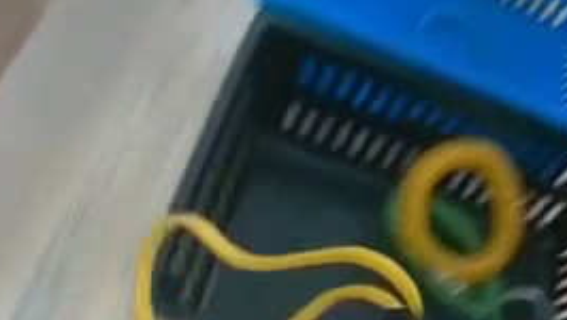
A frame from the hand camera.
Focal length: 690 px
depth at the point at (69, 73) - 10.8 in
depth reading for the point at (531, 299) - 10.1 in
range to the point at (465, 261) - 9.6 in
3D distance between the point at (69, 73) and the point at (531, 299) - 7.8 in
